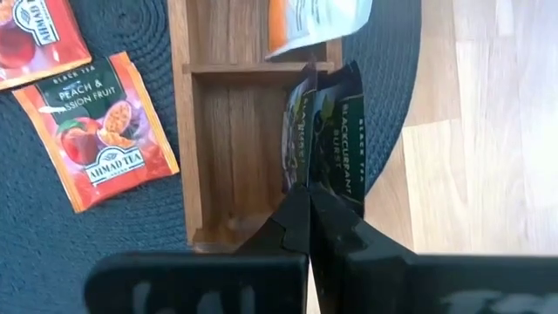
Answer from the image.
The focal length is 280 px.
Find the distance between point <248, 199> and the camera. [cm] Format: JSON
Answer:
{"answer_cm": 17.1}
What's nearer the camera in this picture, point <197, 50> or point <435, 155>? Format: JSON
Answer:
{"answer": "point <197, 50>"}
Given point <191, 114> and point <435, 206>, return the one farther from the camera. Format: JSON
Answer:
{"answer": "point <435, 206>"}
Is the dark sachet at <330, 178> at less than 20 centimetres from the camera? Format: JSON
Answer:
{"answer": true}
